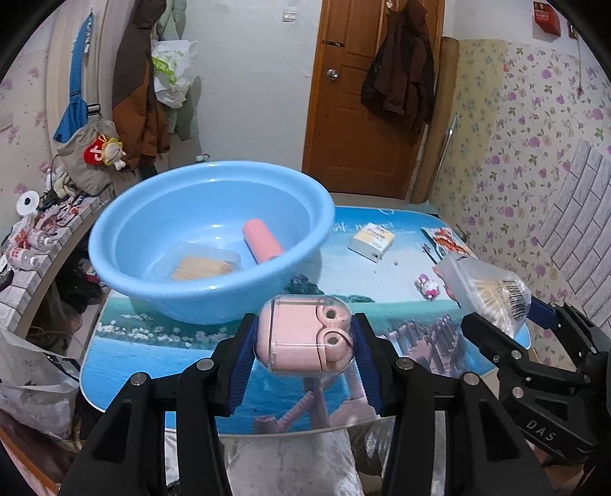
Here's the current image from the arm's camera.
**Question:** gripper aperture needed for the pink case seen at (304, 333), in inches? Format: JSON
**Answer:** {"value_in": 1.6}

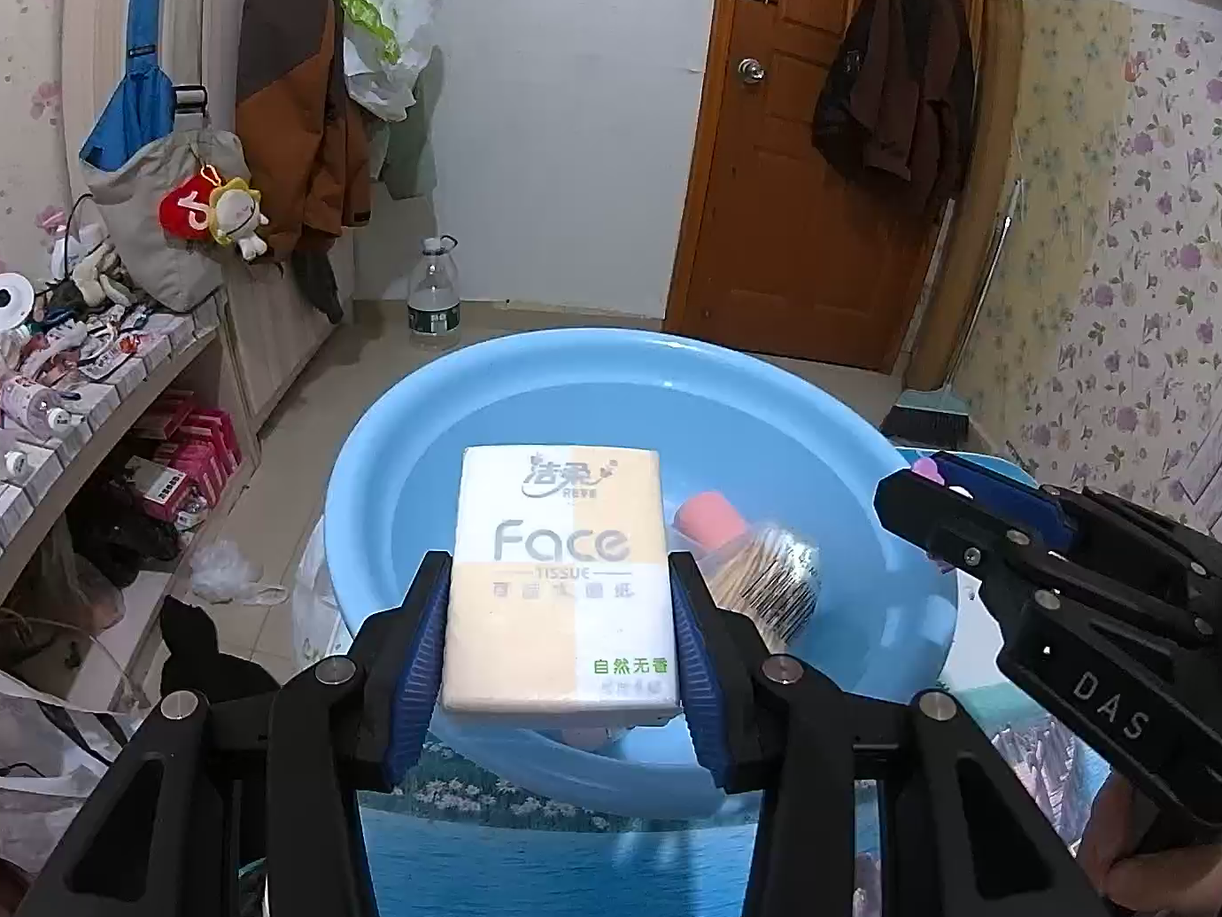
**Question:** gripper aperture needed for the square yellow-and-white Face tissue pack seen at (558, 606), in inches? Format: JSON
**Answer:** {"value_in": 1.7}

